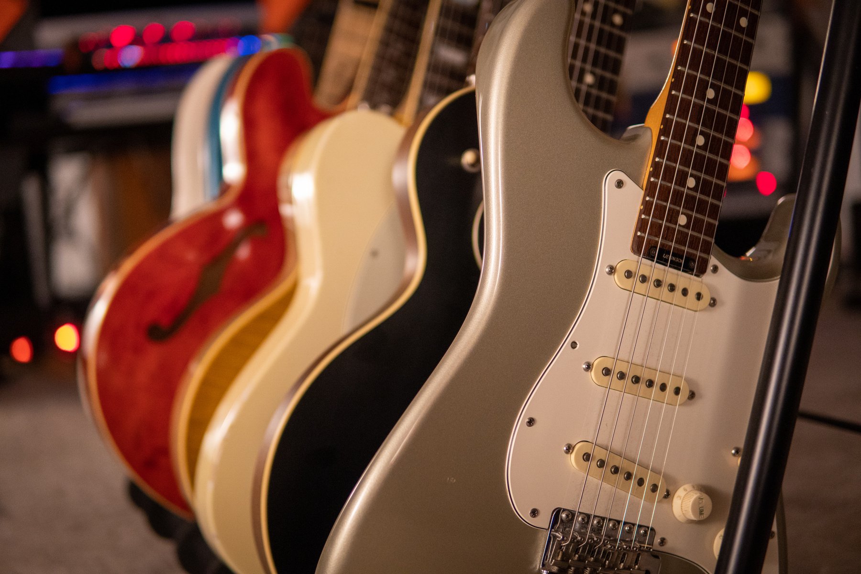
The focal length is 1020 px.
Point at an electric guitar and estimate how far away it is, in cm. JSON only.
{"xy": [192, 282], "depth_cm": 95.5}
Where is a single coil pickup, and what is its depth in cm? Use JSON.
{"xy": [640, 381], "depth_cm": 63.9}
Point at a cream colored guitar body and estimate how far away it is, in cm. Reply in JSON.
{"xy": [194, 138], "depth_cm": 110.4}
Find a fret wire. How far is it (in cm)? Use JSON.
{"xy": [721, 27], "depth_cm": 67.0}
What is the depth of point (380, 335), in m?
0.715
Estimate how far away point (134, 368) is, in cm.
93.6
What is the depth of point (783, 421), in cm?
60.1
